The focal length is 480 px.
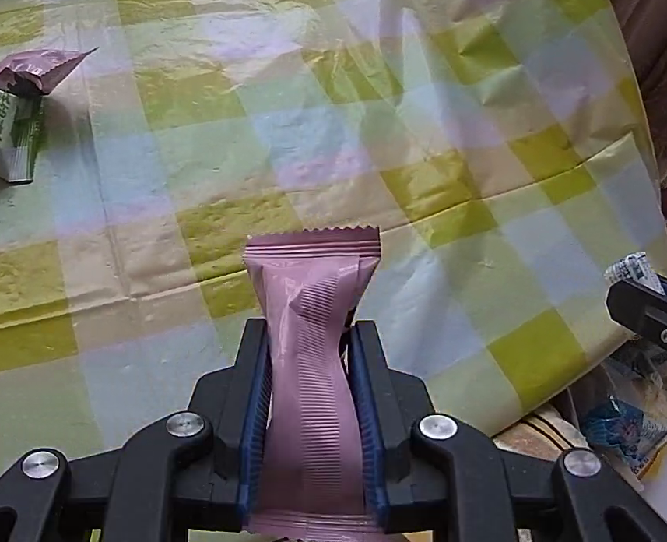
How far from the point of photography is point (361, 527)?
77 millimetres

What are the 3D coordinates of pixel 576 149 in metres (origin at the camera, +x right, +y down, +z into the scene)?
(0.182, -0.085, 0.316)

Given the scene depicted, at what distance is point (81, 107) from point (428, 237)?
0.202 metres

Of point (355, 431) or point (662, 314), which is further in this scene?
point (662, 314)

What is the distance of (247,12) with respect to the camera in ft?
1.033

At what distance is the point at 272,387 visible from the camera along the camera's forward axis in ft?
0.318

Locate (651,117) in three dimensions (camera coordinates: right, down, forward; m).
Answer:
(1.120, -0.491, 1.342)

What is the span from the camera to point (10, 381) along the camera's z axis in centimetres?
15.1

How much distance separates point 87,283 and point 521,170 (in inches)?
10.45

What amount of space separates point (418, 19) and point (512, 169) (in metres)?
0.153

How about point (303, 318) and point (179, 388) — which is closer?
point (303, 318)

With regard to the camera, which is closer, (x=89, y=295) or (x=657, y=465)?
(x=89, y=295)

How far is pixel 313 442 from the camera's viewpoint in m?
0.086

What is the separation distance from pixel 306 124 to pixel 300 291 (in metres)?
0.176

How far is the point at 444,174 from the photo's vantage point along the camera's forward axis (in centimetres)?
26.8

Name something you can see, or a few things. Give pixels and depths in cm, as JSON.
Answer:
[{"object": "yellow-green checked plastic cloth", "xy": [238, 62], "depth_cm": 28.0}, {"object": "pink snack packet", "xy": [314, 358], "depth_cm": 10.1}]

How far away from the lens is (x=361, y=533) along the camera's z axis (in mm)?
77

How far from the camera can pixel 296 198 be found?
23.5 centimetres
